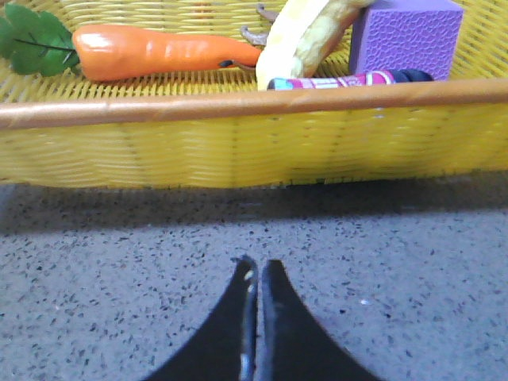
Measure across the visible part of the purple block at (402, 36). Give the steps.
Real size ≈ 7.0 cm
Edge pixels: (353, 33), (456, 40)
Apparent size = √((456 - 353)² + (40 - 33)²) = 103 px
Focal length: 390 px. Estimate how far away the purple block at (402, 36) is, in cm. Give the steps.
Depth = focal length × real size / apparent size = 390 × 7.0 / 103 = 26.5 cm
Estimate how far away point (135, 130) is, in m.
0.148
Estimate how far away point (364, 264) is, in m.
0.172
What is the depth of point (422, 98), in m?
0.146
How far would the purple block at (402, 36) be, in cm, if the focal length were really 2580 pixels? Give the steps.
Depth = focal length × real size / apparent size = 2580 × 7.0 / 103 = 175.3 cm
